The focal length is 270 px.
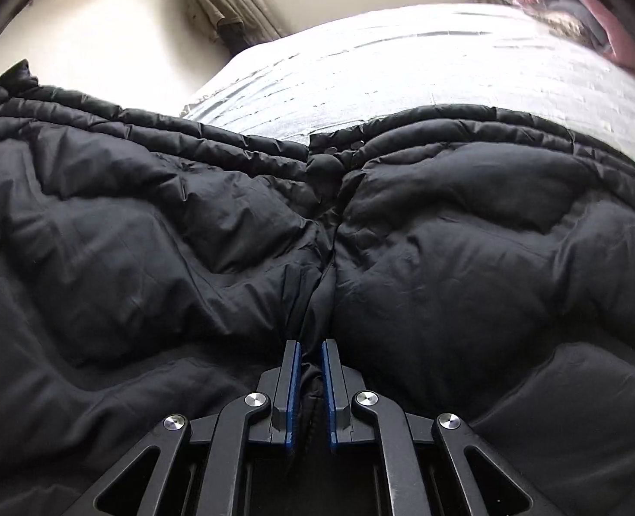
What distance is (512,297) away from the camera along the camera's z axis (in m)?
0.082

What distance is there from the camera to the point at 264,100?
0.446m

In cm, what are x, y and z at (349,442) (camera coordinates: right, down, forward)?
(0.9, 5.0, 6.1)

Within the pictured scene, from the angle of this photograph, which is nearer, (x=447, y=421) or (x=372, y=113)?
(x=447, y=421)

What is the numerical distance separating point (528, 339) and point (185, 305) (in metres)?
0.142

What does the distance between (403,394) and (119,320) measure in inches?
4.98

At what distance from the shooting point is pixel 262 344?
0.122 m

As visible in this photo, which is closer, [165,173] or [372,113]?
[165,173]

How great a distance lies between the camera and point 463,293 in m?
0.095

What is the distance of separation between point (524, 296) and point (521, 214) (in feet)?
0.127

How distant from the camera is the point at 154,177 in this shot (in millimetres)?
127

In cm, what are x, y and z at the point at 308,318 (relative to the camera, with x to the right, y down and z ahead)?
(-0.4, 2.9, 12.7)

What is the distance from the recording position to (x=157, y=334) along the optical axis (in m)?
0.100

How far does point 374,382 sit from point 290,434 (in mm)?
56

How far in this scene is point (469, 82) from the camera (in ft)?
0.790

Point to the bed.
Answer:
(399, 54)

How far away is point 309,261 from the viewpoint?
0.150 m

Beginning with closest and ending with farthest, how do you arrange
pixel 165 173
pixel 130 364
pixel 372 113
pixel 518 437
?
pixel 518 437 → pixel 130 364 → pixel 165 173 → pixel 372 113
